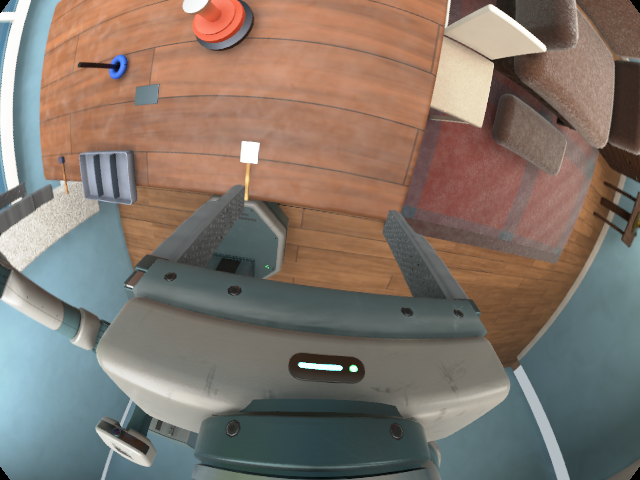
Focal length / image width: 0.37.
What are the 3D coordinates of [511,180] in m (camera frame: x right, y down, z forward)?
(1.335, -0.415, 1.232)

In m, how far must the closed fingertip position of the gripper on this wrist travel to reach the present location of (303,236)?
1.274

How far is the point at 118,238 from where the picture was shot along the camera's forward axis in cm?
139.5

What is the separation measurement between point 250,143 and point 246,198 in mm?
113

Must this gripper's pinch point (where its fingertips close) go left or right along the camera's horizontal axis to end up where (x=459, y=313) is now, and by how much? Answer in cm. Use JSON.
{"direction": "right", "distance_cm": 5.7}

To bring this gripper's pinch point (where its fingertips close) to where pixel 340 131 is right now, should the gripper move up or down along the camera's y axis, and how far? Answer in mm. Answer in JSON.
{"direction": "up", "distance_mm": 173}

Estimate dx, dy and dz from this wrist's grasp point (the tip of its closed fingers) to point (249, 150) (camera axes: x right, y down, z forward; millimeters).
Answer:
(-132, -144, 210)

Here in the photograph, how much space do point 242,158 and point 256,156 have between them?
29 mm

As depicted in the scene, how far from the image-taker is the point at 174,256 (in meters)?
0.095

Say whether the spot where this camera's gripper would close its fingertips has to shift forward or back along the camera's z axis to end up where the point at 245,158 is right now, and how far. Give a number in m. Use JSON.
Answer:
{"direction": "forward", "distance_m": 0.217}

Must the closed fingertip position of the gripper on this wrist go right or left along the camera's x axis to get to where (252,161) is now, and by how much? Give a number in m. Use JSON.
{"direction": "left", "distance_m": 0.127}

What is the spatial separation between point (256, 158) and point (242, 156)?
0.029 metres

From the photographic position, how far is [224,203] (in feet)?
0.508

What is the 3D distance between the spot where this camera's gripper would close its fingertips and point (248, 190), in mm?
296

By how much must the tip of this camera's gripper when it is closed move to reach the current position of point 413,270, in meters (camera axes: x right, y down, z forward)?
(0.064, 0.047, -0.061)

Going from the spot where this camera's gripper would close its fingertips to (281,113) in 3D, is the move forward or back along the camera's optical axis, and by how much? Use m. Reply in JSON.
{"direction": "forward", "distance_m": 0.180}

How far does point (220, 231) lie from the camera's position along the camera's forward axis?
0.484 ft

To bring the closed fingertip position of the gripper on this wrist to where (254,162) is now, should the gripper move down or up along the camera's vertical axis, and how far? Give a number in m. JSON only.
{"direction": "up", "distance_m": 0.122}

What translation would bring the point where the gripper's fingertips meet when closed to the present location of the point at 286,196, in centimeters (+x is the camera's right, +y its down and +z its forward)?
(-6.4, -6.0, 26.0)

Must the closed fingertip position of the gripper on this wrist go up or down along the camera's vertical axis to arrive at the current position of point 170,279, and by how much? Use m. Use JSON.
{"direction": "down", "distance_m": 0.041}
